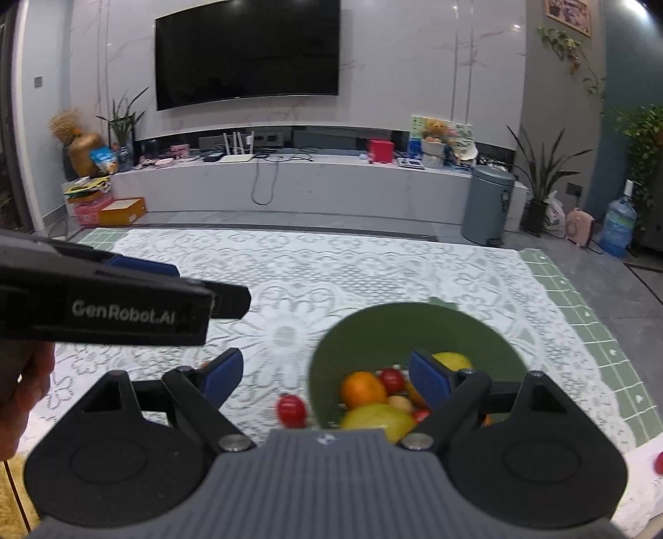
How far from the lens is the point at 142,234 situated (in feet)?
2.099

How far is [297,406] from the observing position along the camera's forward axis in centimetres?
27.1

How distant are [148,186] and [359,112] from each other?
4.802 ft

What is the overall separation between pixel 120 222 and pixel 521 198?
256.6 cm

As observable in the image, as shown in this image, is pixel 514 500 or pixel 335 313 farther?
pixel 335 313

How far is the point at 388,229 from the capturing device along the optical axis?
167.8 centimetres

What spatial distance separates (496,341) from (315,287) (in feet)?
0.917

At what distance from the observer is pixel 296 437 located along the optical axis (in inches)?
2.27

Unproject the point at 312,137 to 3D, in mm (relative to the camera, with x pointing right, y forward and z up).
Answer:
(-94, 1844, 907)

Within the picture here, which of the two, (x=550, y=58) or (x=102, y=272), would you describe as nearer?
(x=102, y=272)

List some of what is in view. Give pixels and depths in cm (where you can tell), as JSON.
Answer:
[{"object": "table", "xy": [580, 315], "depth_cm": 40.8}, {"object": "small red fruit", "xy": [392, 378], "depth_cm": 29.9}, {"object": "yellow fruit", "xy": [452, 360]}, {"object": "green bowl", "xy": [373, 332], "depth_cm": 30.8}]

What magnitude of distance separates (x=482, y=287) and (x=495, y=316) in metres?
0.078

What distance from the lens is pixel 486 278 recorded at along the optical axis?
0.503 meters

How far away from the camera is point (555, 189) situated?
5.491 feet

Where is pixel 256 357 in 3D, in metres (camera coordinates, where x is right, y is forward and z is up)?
(-0.083, 0.351, -0.092)

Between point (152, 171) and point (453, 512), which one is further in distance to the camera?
point (152, 171)

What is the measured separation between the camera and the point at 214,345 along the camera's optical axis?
363 millimetres

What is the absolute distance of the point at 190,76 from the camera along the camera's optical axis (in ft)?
5.002
